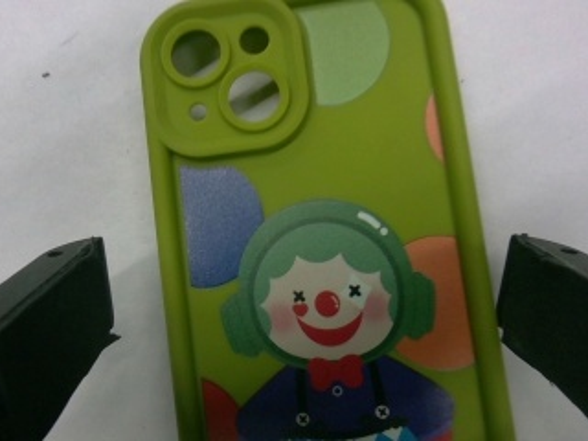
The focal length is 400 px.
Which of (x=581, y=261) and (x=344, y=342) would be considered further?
(x=344, y=342)

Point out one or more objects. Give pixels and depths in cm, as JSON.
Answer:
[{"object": "case", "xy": [324, 228], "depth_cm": 9.6}]

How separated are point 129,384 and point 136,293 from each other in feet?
0.08

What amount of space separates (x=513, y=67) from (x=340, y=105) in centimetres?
5.1

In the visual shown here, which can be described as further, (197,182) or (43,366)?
(197,182)

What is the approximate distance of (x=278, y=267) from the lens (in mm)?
95

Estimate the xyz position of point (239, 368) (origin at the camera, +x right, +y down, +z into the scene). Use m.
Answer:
(-0.013, 0.035, 0.094)

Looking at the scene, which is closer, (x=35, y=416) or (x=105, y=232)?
(x=35, y=416)

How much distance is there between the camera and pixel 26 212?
0.11 meters

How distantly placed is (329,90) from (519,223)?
0.06 meters

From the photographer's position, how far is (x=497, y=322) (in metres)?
0.10

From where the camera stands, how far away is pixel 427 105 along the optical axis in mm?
97

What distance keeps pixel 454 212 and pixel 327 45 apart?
0.166ft

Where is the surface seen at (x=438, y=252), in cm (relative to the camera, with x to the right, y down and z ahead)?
(3.4, 0.7, 9.5)

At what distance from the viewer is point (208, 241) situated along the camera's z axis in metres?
0.10

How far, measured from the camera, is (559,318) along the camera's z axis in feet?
0.24

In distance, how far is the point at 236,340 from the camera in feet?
0.31

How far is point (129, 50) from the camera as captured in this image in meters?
0.11
